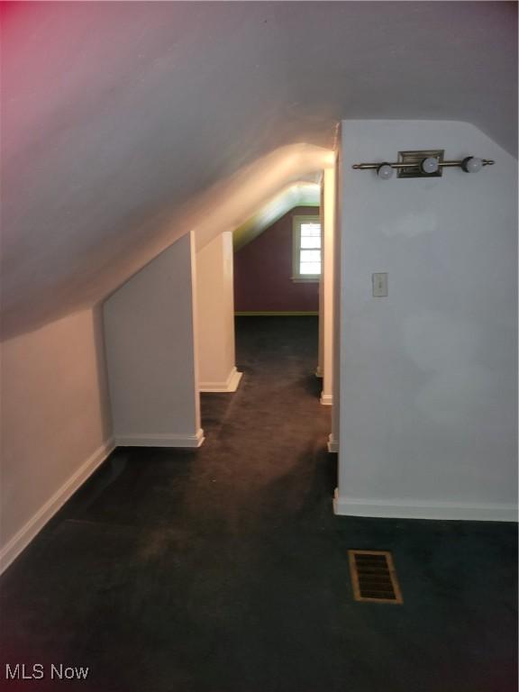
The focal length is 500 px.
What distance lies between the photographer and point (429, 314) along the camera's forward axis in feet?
7.34

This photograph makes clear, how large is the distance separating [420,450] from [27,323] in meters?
1.81

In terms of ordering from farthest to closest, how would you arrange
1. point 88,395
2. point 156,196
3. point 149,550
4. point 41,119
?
point 88,395
point 149,550
point 156,196
point 41,119

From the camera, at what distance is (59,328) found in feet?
8.14

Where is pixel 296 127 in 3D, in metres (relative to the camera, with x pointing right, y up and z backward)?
(0.16, 0.96, -2.21)

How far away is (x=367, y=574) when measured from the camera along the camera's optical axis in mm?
1942

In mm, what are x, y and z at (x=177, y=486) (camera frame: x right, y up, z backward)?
(-444, -754, -2693)

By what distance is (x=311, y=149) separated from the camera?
278cm

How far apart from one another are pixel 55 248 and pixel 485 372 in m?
1.85

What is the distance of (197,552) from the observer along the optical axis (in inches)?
82.7

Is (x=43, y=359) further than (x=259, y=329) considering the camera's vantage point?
No

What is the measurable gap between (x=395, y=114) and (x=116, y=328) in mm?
1975

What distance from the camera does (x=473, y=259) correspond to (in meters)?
2.19

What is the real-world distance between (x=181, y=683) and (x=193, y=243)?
228 cm

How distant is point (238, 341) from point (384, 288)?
464cm

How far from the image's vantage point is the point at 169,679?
1479mm

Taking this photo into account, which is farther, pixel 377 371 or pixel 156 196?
pixel 377 371

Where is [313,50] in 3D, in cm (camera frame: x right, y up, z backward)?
(15, 82, -138)

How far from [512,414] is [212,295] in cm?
267

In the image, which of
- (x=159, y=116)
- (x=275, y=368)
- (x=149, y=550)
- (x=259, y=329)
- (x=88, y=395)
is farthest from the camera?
(x=259, y=329)

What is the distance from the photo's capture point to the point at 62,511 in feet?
7.98

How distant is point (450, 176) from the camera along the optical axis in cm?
214

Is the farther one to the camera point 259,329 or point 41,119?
point 259,329
